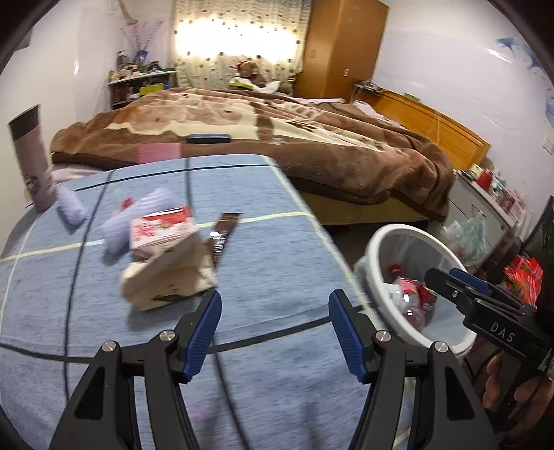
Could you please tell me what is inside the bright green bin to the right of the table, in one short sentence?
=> The bin is actually white, and it holds some red and clear items.
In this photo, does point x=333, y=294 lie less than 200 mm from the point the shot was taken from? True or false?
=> True
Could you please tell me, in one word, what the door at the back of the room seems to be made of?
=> Wood
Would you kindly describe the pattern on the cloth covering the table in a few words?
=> Crossing dark and pale lines
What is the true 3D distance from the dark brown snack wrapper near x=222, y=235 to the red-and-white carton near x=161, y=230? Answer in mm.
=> Around 73 mm
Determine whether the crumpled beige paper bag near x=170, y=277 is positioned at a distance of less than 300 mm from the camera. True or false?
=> True
